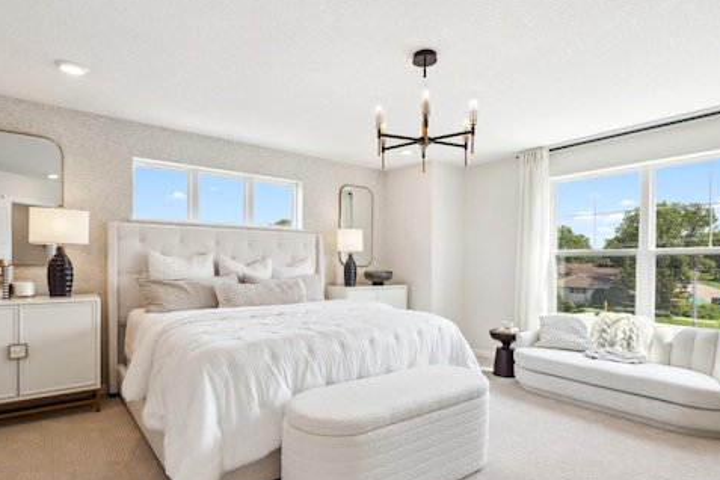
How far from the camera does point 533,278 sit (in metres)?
4.79

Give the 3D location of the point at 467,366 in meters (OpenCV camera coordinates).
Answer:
(0.81, 0.96, 3.16)

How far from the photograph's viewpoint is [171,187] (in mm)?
4347

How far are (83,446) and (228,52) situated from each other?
2674mm

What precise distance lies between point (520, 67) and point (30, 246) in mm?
4054

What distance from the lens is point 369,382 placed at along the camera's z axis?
233 cm

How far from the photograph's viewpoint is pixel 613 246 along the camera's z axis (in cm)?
445

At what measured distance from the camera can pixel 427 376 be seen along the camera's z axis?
2.46 meters

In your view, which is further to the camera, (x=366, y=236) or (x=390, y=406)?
(x=366, y=236)

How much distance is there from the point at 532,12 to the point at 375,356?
2.08 m

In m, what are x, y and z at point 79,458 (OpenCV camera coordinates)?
(-1.70, 1.32, 2.48)

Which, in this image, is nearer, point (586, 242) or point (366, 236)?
point (586, 242)

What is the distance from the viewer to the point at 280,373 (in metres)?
2.16

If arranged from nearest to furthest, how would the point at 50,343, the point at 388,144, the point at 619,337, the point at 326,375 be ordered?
the point at 326,375
the point at 50,343
the point at 619,337
the point at 388,144

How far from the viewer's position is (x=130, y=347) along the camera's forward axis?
3.38 metres

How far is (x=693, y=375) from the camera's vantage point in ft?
10.4

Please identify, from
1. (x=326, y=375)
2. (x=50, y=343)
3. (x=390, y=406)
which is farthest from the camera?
(x=50, y=343)

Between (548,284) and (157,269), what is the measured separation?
407cm

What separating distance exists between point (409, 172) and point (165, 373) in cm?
420

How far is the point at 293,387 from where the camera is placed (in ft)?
7.25

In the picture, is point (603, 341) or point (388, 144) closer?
point (603, 341)

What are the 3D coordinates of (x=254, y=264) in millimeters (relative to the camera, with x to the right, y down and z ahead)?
(-1087, 265, 4346)

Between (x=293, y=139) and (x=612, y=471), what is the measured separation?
3.92 m
